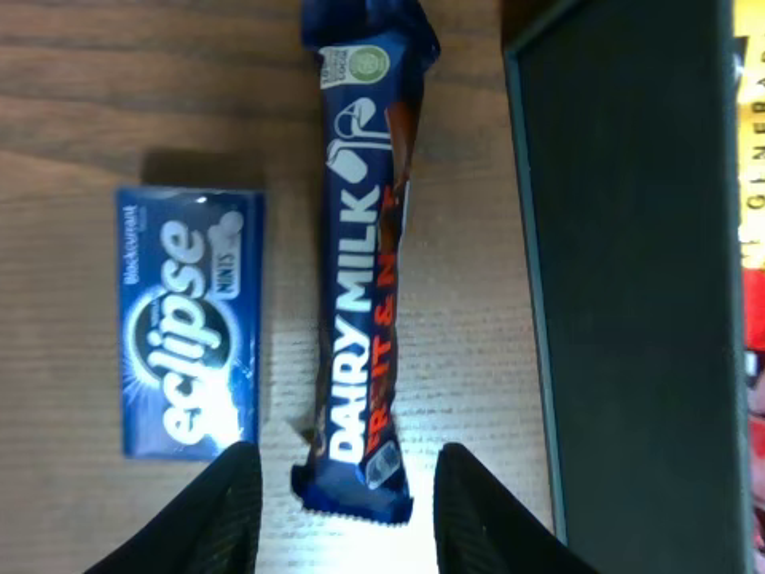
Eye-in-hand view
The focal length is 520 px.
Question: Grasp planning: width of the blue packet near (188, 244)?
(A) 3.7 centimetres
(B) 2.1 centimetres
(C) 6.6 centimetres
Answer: A

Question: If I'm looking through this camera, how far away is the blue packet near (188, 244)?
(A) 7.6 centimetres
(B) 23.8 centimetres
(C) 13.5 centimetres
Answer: C

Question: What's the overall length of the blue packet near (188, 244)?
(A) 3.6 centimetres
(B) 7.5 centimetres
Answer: B

